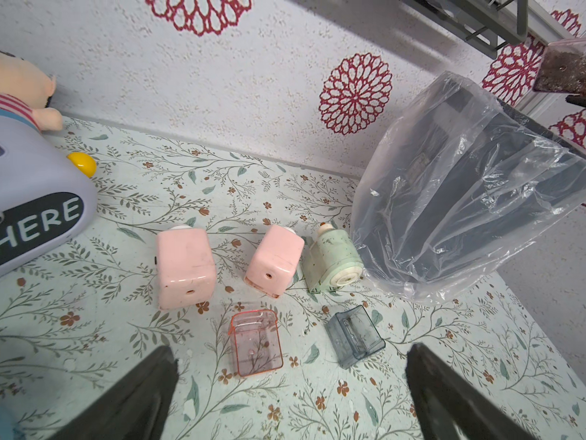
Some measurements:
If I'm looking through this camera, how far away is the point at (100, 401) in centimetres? I'd estimate 6.6 centimetres.
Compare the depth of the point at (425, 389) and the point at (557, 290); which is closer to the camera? The point at (425, 389), it seems.
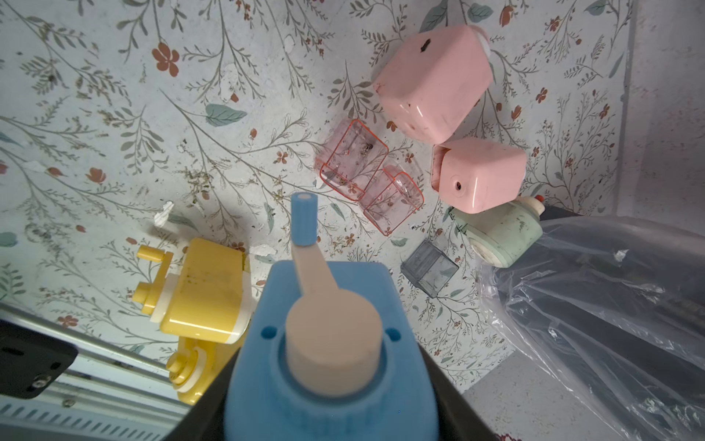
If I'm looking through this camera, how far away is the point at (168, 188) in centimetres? I'd estimate 22.1 centimetres.
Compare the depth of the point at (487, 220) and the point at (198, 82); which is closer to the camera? The point at (198, 82), it seems.
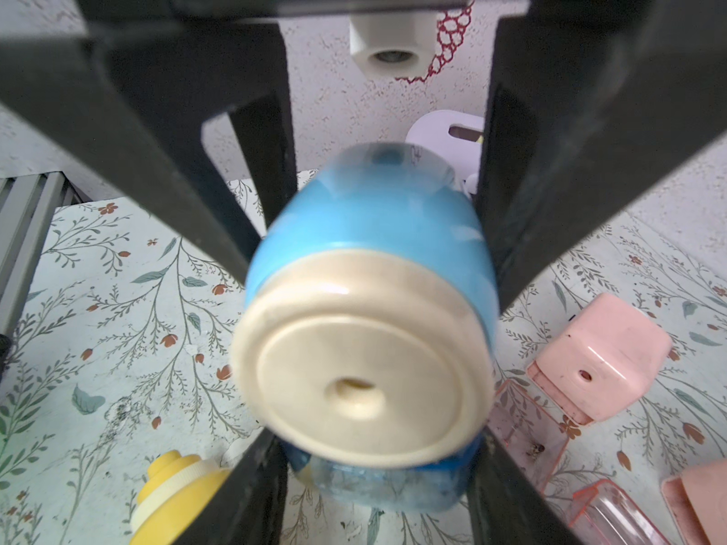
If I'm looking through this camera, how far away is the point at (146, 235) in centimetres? I'd estimate 33.2 centimetres.
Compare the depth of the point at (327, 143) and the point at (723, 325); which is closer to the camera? The point at (723, 325), it seems.
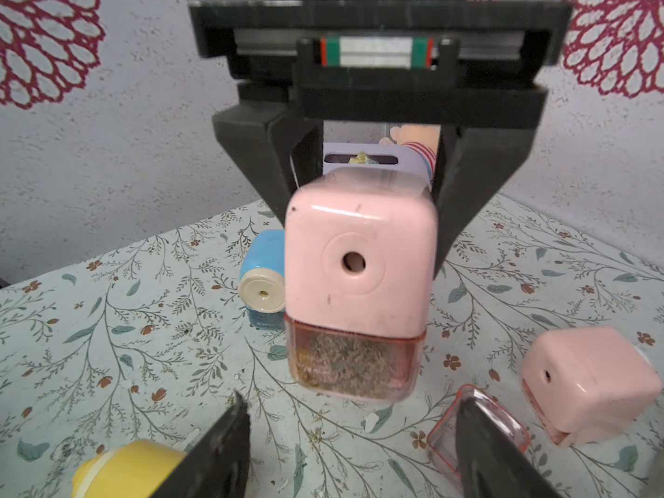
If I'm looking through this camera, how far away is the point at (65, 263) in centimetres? I'd estimate 49.9 centimetres.
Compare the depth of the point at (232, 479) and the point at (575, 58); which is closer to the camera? The point at (232, 479), it seems.
